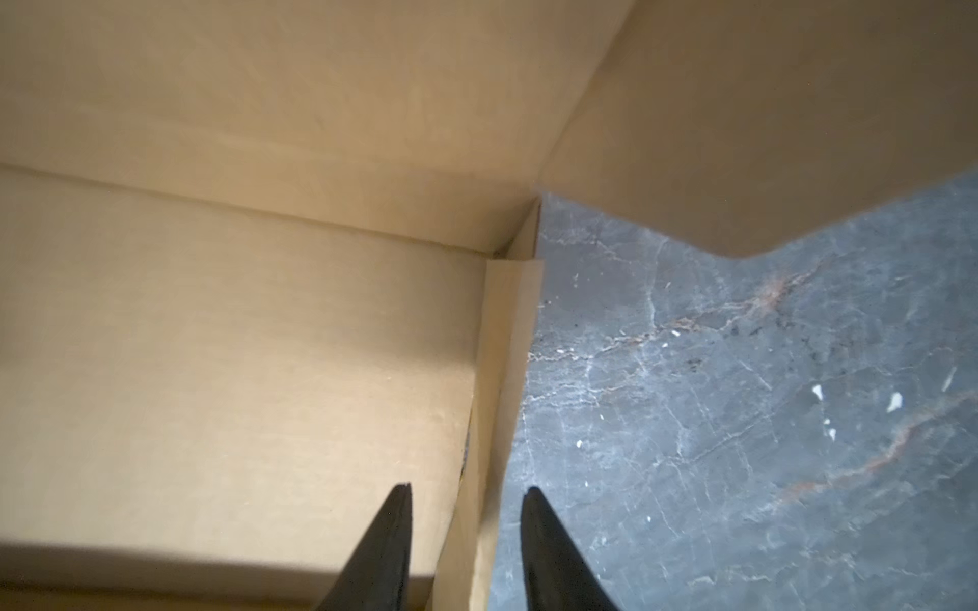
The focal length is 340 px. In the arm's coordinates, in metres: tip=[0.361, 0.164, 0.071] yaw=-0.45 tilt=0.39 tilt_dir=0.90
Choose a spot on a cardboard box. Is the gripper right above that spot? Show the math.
Cardboard box: pixel (178, 463)
Spot straight below the gripper: (452, 413)
Gap right in the picture ≈ -0.115 m
Gap up in the picture ≈ -0.015 m
Picture right, in the arm's axes = (cos(yaw), sin(yaw)) = (cos(-0.45), sin(-0.45)) = (0.900, -0.435)
Picture up, in the arm's axes = (-sin(yaw), cos(yaw)) = (0.435, 0.900)
Move = gap right × picture right + gap up × picture up = -0.115 × (0.900, -0.435) + (-0.015) × (0.435, 0.900) = (-0.110, 0.037) m
Target = tip + move = (0.361, 0.164) + (-0.110, 0.037) = (0.251, 0.201) m
Length of the move = √((-0.110)² + 0.037²) = 0.116 m
Lined up (within 0.02 m)? 0.116 ≥ 0.02, so no
